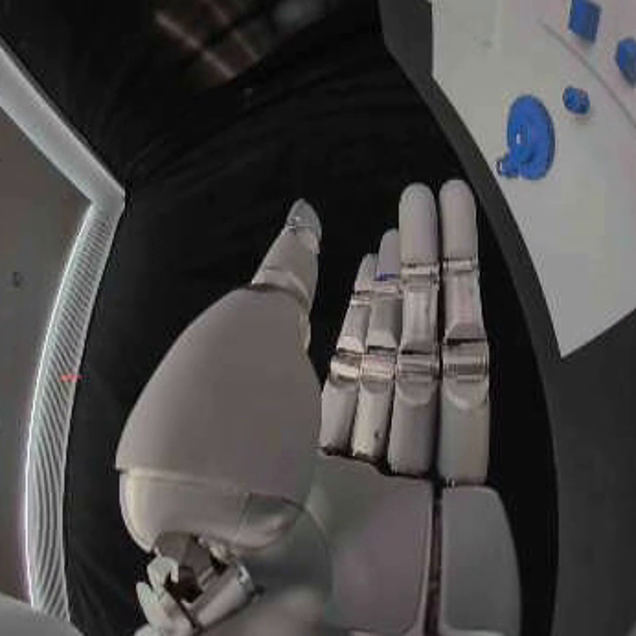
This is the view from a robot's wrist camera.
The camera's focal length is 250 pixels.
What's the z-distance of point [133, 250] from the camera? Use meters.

It's about 1.121 m away.

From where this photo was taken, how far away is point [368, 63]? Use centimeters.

Depth: 96.2 cm.

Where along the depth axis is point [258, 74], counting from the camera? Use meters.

1.002 m or so.

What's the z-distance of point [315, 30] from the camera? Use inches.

Around 33.3 in.

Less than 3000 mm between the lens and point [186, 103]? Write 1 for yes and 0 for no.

1

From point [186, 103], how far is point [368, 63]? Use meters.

approx 0.965 m

